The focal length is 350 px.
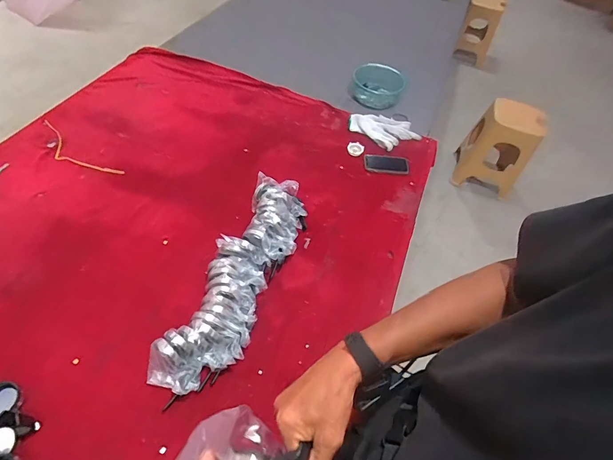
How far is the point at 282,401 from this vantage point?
40.3cm

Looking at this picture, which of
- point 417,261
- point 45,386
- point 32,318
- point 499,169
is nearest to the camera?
point 45,386

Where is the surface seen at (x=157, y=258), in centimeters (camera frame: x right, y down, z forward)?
(-39.4, 7.5, 93.1)

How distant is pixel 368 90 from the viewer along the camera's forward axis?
145.0 cm

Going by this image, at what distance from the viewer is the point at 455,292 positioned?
1.436ft

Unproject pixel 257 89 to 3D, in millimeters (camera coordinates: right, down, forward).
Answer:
(-198, -572, 1428)

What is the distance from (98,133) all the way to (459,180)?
78.21 inches

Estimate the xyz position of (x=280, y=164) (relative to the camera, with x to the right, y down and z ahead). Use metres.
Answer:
(-0.091, -0.227, 1.223)

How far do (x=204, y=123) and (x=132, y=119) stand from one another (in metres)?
0.329

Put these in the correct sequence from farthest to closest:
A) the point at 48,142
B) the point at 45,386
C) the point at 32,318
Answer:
the point at 48,142
the point at 32,318
the point at 45,386

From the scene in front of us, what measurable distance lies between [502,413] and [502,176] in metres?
2.277

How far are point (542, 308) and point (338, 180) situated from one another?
34.71 inches

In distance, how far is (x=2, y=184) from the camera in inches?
40.93

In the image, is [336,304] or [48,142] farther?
[48,142]

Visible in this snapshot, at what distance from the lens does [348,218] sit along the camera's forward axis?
1058 millimetres

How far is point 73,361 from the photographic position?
0.750m

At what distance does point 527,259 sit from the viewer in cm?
38.5

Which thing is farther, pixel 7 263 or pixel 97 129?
pixel 97 129

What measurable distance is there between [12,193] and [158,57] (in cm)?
88.2

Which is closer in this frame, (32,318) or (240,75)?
(32,318)

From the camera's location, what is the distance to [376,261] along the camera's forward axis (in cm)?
96.7

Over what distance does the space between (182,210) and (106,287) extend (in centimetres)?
29.7

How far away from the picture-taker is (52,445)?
2.126 feet
